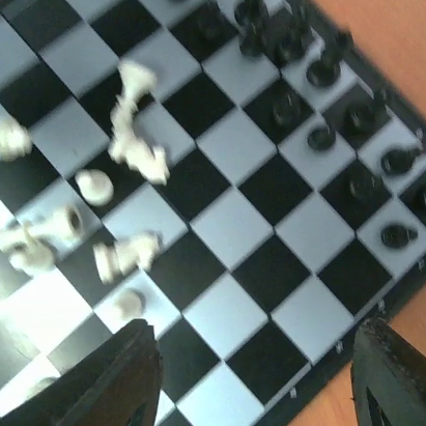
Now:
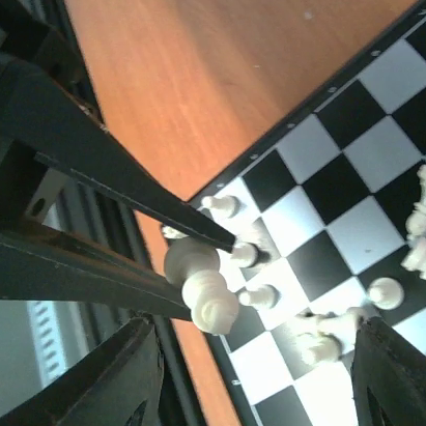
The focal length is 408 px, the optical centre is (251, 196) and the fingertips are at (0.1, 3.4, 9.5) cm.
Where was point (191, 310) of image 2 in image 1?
out of view
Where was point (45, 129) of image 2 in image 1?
out of view
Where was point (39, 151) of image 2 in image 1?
out of view
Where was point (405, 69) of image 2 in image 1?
out of view
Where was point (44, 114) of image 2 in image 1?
out of view
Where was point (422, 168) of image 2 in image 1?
[120, 61]
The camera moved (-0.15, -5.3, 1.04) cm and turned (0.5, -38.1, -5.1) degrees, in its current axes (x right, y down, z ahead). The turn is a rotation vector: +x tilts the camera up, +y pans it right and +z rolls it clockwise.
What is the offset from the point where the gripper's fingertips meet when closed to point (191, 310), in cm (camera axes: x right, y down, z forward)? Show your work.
Match in image 1: out of view, so can't triangulate
Depth by eye ≈ 11.1 cm
Right of the camera = (x - centre x) · depth / focal length = (191 - 251) · 11.1 / 408 = -1.6 cm
Down from the camera = (y - centre y) · depth / focal length = (310 - 196) · 11.1 / 408 = 3.1 cm
Offset = (right, down, depth) - fingertips = (-1.6, 3.1, 11.1) - (0.1, 3.4, 9.5) = (-1.7, -0.3, 1.6) cm
Is that point where the fingertips would close? maybe
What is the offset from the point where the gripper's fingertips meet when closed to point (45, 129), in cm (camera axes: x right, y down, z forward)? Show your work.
Match in image 1: out of view, so can't triangulate
Depth by eye ≈ 10.9 cm
Right of the camera = (x - centre x) · depth / focal length = (45 - 251) · 10.9 / 408 = -5.5 cm
Down from the camera = (y - centre y) · depth / focal length = (129 - 196) · 10.9 / 408 = -1.8 cm
Offset = (right, down, depth) - fingertips = (-5.5, -1.8, 10.9) - (0.1, 3.4, 9.5) = (-5.6, -5.2, 1.4) cm
Is that point where the fingertips would close? no
